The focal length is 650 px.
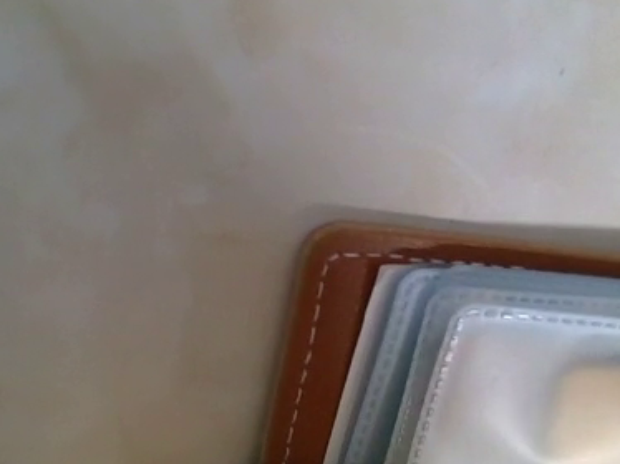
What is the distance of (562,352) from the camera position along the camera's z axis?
0.09 meters

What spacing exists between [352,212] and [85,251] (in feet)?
0.10

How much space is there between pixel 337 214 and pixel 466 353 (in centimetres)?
2.6

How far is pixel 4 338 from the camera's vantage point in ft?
0.24

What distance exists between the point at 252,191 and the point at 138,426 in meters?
0.03

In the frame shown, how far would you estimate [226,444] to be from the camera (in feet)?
0.28

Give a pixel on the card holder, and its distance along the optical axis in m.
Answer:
(295, 401), 0.085 m

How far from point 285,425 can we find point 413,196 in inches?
1.35

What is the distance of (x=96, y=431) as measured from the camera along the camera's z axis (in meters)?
0.08

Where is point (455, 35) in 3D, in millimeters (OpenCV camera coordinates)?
(17, -22, 77)

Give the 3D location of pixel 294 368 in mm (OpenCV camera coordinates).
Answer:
(-2, 18, 83)

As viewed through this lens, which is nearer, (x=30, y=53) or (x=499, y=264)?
(x=30, y=53)

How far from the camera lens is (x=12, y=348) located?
73 millimetres

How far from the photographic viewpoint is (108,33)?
6.6 cm

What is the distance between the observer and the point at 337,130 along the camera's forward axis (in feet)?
0.25

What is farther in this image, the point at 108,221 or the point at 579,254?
the point at 579,254

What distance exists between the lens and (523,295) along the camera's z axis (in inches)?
3.38
